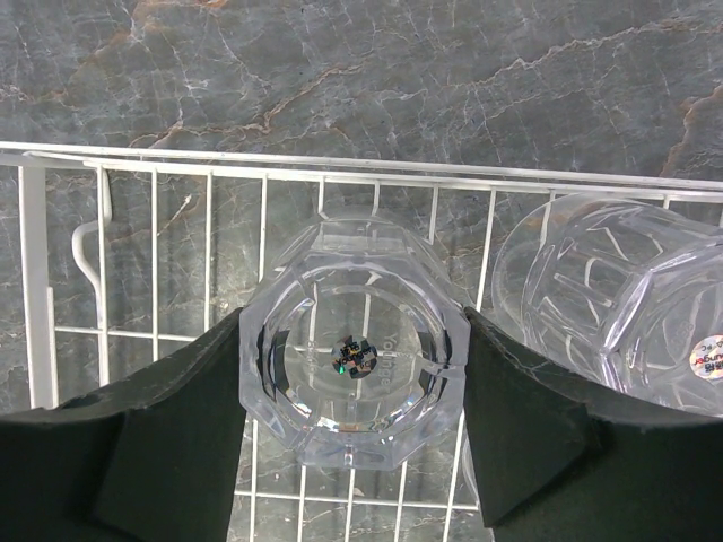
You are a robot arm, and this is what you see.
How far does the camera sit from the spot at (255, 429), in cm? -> Around 27.4 cm.
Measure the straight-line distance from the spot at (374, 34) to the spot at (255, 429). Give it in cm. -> Around 23.9 cm.
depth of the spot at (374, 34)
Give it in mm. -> Around 230 mm.
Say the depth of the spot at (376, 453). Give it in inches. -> Around 5.0 in.
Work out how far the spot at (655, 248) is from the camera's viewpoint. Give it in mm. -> Around 124 mm.
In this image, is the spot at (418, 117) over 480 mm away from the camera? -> No.
